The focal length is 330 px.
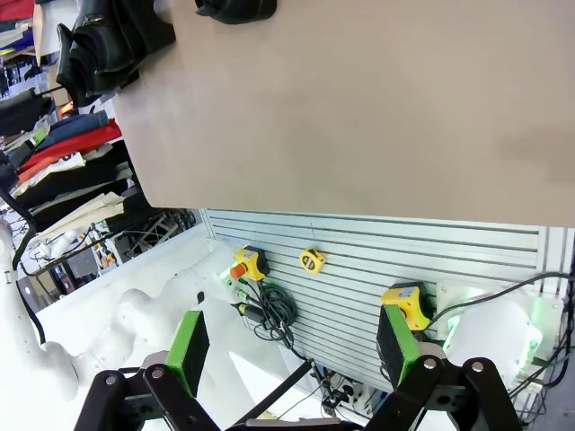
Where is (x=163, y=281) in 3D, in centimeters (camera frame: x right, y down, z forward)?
(-79.8, 39.1, 198.4)

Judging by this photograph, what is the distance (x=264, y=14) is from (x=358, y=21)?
13.9 centimetres

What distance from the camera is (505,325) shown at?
42.3 centimetres

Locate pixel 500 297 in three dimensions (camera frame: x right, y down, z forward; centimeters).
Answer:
(35.5, 12.7, 44.9)

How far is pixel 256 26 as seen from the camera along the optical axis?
0.41m

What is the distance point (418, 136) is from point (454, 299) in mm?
343

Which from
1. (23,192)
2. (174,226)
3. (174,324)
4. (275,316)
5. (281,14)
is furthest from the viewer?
(174,226)

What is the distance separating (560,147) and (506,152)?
0.06m

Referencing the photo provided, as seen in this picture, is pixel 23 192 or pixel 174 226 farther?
pixel 174 226

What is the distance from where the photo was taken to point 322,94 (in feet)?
1.29

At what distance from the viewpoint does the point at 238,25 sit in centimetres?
43.2

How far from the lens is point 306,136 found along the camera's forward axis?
44.7 cm

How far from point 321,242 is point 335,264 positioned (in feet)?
0.20

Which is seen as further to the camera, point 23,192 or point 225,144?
point 23,192

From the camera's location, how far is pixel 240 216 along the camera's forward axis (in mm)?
936

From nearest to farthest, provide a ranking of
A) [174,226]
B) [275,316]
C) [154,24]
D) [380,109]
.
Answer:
[380,109]
[154,24]
[275,316]
[174,226]

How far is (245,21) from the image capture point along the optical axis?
38.1 cm

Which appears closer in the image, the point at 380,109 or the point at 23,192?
the point at 380,109

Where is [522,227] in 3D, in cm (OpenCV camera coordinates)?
(35.1, 1.0, 39.7)

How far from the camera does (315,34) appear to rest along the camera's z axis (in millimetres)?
358

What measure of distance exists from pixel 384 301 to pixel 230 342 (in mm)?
1956

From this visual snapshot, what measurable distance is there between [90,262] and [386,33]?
4210 mm

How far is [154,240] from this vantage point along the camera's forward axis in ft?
11.75
